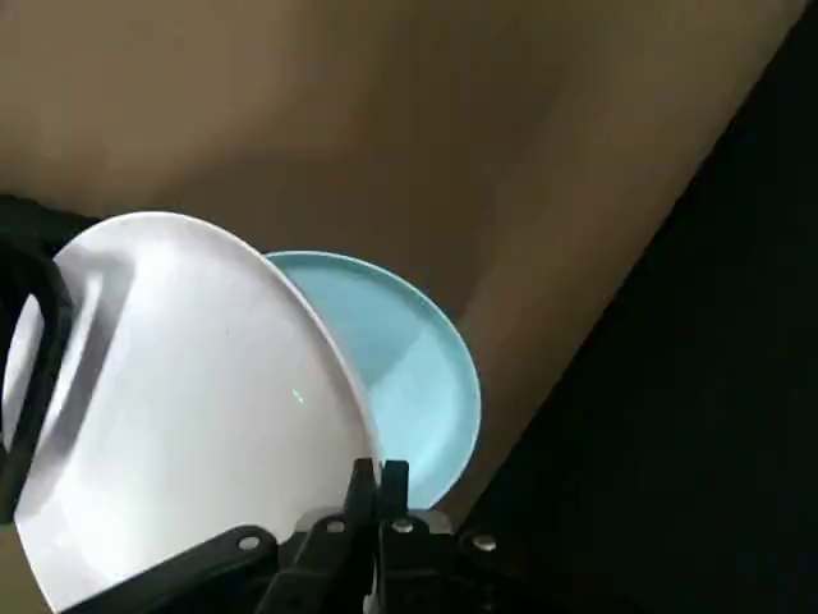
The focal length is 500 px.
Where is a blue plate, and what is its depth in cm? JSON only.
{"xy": [410, 357], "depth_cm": 32.5}
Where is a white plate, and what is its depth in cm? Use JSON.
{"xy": [208, 412], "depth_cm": 18.5}
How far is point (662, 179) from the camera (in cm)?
53.6
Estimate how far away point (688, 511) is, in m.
0.55
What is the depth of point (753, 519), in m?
0.51
